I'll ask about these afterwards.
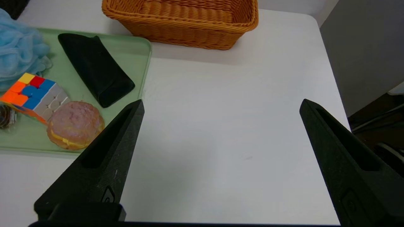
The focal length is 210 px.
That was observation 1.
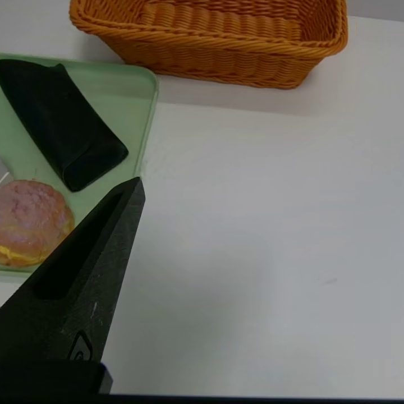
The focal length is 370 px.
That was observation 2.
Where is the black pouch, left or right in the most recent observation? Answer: left
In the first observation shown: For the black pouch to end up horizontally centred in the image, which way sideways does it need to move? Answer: right
